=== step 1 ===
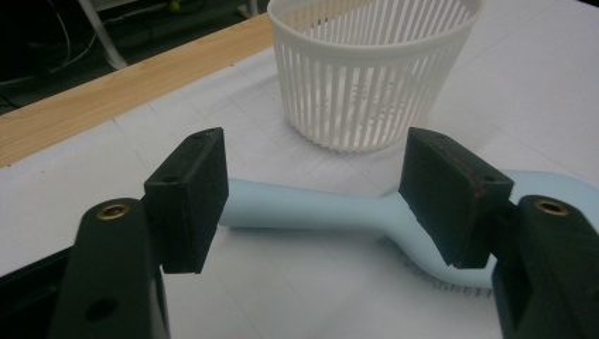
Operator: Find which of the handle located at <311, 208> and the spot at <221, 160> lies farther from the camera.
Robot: The handle located at <311, 208>.
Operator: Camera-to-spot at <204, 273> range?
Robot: 0.184 metres.
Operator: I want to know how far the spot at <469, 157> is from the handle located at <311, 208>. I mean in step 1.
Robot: 0.105 metres.
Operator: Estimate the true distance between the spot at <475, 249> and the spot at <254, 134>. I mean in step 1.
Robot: 0.198 metres.
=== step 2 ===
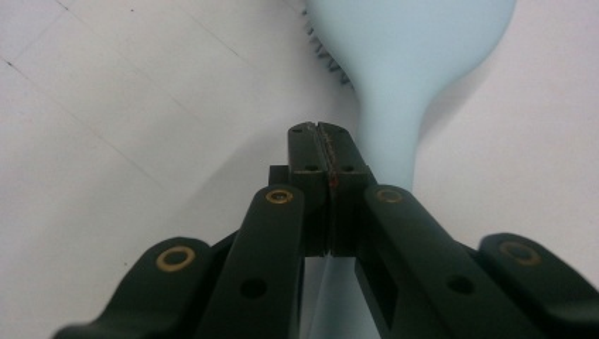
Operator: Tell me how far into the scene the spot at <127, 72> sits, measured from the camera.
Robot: 0.122 metres.
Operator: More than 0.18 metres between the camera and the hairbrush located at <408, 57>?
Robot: No.
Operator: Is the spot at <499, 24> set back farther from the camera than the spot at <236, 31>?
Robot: No.
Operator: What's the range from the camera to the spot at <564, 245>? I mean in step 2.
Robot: 0.131 metres.
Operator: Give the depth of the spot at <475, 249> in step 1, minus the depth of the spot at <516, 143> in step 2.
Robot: -0.053 metres.
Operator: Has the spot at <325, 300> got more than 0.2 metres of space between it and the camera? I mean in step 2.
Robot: No.
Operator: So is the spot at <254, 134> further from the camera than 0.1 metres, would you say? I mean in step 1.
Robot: Yes.
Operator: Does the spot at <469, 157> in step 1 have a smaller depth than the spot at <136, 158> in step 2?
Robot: Yes.
